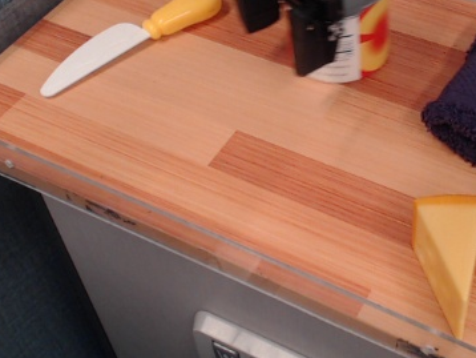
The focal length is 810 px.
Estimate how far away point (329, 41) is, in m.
0.459
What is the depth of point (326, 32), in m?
0.430
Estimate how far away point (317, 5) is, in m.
0.424
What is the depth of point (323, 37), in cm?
45.4
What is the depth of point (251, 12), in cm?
48.9
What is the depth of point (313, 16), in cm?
42.5
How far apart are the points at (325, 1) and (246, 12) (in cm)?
7.8
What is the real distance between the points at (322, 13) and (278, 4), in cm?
7.9
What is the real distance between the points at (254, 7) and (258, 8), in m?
0.003
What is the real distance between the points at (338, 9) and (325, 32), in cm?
1.5
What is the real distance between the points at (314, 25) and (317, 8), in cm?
1.0
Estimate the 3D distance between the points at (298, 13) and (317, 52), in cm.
3.7
